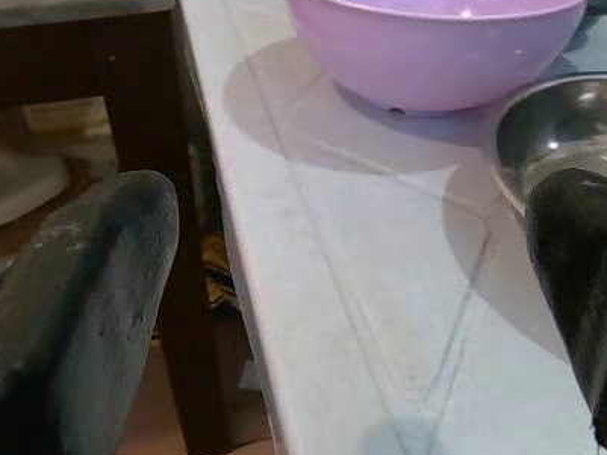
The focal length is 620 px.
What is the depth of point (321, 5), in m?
0.241
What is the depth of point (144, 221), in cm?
8.6
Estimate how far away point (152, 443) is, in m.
0.888
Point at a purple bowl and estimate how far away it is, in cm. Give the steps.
Position in the image: (388, 27)
Endpoints: (292, 18), (582, 18)
Apparent size = 582 - 292 = 290 px
Real size ≈ 11.5 cm
Distance = focal length · real size / apparent size = 620 · 11.5 / 290 = 24.6 cm
